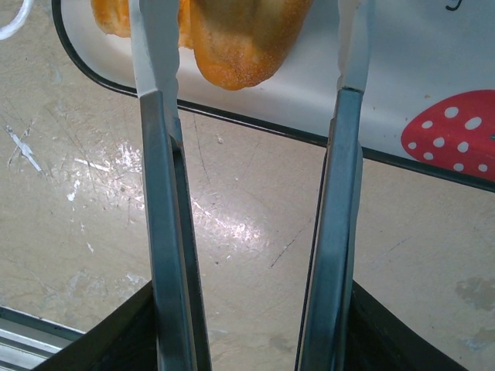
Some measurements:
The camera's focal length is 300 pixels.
### Would reaching the brown loaf @ 241,40 require the gripper fingertips to move farther than 20 cm in a straight line?
no

### With the brown loaf @ 241,40 as the reference, is the strawberry-print tray @ 428,112 to its left or right in the image?
right

